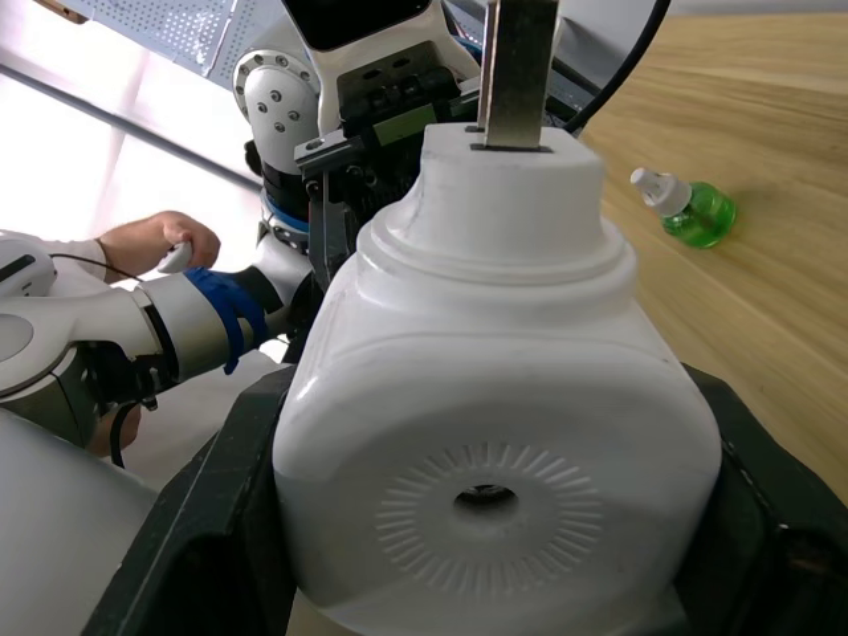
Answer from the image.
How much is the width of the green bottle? 3.8 centimeters
